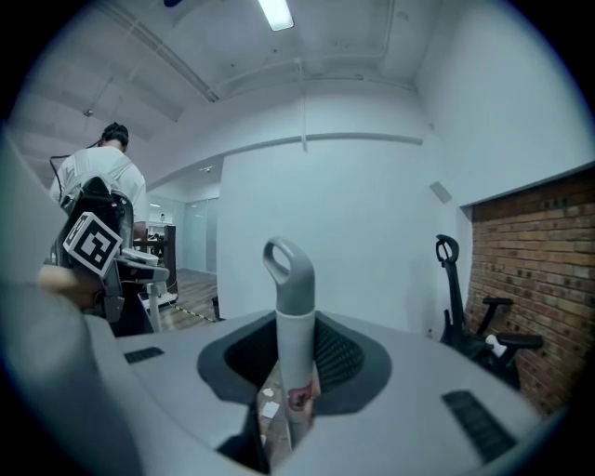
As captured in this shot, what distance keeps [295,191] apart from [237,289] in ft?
3.943

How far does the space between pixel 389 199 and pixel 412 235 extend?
394mm

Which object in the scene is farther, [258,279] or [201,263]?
[201,263]

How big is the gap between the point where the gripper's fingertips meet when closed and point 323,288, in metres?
1.214

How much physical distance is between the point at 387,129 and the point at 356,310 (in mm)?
1823

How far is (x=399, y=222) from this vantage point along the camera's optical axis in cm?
109.8

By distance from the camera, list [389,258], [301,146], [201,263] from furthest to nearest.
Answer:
1. [201,263]
2. [301,146]
3. [389,258]

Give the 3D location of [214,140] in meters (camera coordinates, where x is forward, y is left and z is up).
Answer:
(1.510, 1.160, 1.372)

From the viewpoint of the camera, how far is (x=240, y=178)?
1.438 metres

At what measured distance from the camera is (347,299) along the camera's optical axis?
1.185 meters

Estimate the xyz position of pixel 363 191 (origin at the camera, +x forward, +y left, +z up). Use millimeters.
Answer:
(1170, -581, 444)

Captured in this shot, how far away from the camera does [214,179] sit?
368.6cm

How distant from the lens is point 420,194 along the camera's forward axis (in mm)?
1048

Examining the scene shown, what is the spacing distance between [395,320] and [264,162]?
209.3cm

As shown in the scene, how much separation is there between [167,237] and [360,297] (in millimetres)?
2779

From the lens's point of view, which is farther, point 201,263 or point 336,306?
point 201,263

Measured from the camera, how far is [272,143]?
53.21 inches

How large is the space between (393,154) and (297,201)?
107.4 centimetres

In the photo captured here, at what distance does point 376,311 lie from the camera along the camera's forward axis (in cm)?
112.5

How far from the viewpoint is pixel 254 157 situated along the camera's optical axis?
140.8cm

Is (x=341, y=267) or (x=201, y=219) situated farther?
(x=201, y=219)

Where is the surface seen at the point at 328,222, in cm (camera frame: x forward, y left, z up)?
(123.3, -26.6, 16.3)

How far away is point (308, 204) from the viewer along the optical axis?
1.275m

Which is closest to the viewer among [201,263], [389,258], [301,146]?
[389,258]

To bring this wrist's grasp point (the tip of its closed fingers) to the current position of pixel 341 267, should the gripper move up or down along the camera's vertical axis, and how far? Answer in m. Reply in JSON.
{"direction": "down", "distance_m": 0.182}

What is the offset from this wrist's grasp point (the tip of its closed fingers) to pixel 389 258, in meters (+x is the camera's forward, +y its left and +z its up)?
(1.008, -0.806, -0.108)

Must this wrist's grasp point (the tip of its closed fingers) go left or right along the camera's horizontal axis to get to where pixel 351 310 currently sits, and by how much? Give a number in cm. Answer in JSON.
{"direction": "right", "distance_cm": 49.5}
